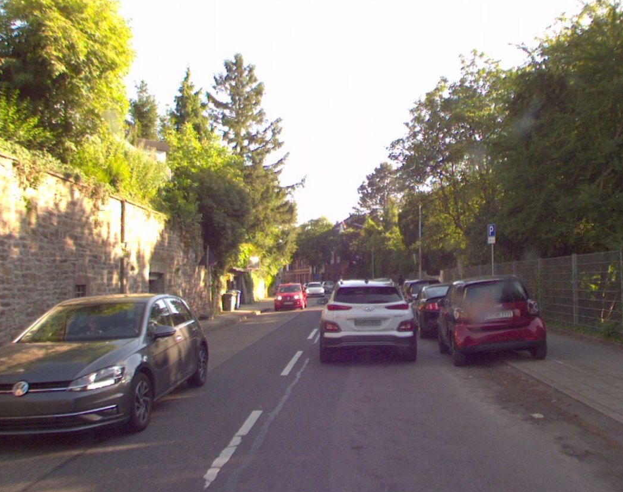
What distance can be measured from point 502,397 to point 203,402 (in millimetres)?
3839

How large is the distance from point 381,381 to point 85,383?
169 inches

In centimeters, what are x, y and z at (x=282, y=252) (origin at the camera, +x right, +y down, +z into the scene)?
(-246, 63, 5111)

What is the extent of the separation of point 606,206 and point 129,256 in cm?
1261

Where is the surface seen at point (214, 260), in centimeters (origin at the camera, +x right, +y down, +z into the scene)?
(-396, 65, 2400)

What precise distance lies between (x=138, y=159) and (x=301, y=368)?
10.4 m

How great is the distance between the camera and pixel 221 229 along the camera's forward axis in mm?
25717

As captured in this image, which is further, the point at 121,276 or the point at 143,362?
the point at 121,276

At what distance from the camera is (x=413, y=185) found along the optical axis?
28835mm

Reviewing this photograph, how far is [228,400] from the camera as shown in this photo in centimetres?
737

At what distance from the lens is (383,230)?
6807 cm

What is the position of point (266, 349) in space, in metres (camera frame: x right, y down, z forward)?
(-1.02, 2.37, 13.18)

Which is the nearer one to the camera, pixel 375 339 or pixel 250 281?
pixel 375 339

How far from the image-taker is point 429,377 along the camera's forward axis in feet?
28.4

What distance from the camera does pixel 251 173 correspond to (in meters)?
54.8

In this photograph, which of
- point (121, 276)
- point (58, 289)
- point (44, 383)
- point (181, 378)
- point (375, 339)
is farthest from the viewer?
point (121, 276)

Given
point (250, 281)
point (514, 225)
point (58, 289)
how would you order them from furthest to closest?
point (250, 281), point (514, 225), point (58, 289)

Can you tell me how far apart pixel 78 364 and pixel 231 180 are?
2108 centimetres

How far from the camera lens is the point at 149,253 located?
18.2 metres

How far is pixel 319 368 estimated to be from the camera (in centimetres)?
998

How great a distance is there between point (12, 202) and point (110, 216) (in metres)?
4.59

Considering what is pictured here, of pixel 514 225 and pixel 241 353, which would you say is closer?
pixel 241 353

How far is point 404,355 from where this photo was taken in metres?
10.5
